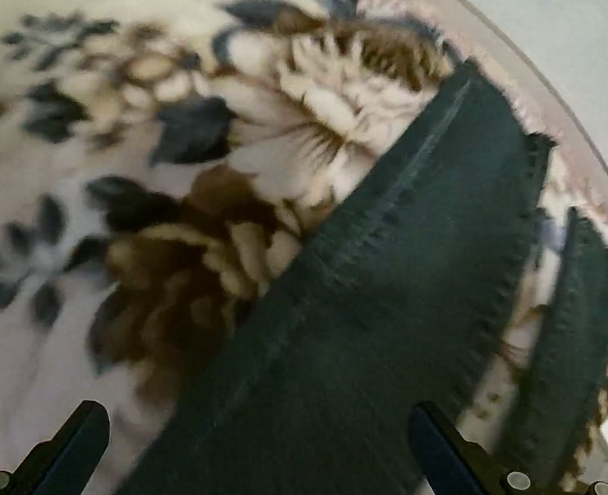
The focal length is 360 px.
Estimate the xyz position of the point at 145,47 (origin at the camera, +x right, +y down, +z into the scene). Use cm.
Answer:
(-10.3, -14.5, 20.0)

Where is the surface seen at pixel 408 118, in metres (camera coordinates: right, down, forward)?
(0.083, -0.101, 0.253)

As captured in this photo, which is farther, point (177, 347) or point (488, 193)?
point (488, 193)

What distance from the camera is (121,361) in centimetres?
17.2

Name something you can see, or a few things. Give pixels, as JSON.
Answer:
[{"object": "narrower leg", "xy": [578, 325]}]

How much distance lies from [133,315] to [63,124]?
0.132 meters

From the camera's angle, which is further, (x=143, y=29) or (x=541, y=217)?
(x=541, y=217)

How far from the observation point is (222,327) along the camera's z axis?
0.192m

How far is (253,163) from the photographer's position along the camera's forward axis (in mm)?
208

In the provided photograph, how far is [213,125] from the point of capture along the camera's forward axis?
0.670 feet

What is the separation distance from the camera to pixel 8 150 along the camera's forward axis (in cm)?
16.0

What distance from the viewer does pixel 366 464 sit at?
20.4cm

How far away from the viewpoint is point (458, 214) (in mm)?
249

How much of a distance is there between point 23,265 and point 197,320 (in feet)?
0.379

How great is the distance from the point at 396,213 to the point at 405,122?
0.077m

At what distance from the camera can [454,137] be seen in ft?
0.859

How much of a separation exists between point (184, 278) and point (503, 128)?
315mm
